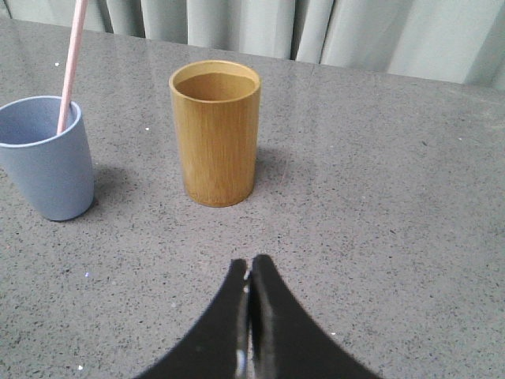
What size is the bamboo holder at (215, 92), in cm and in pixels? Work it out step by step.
Physical size: about 14.5 cm
Opposite edges: (214, 61), (214, 206)
Size in the image = 206 - 61 = 145 px
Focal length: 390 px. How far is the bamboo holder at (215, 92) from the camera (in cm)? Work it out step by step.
Distance from the camera = focal length * physical size / size in the image = 390 * 14.5 / 145 = 39.0 cm
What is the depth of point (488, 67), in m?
0.633
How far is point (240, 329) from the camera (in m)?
0.077
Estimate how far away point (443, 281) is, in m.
0.355
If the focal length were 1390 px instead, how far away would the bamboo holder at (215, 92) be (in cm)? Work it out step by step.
Distance from the camera = focal length * physical size / size in the image = 1390 * 14.5 / 145 = 139.0 cm
